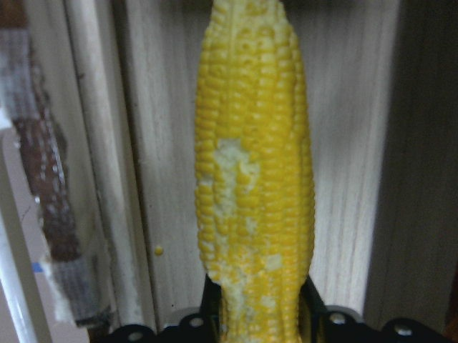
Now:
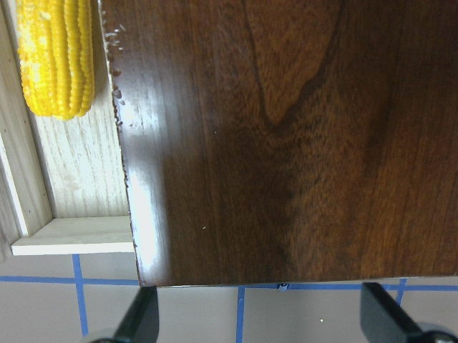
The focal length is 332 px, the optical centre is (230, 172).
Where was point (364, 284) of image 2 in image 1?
on the gripper
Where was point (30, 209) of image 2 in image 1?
out of view
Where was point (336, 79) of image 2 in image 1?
out of view
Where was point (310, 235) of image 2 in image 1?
out of view
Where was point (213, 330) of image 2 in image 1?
out of view
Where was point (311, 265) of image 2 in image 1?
out of view
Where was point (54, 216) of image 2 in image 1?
out of view
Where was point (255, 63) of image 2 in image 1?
out of view
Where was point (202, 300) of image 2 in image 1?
out of view
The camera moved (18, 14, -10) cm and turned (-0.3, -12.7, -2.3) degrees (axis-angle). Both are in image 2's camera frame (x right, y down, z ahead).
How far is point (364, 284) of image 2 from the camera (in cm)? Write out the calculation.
Match in image 1: it moves with the camera, so can't triangulate
Estimated depth ~ 14.2 cm
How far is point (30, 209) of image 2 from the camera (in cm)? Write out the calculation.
Match in image 1: out of view, so can't triangulate
Estimated depth ~ 29.2 cm
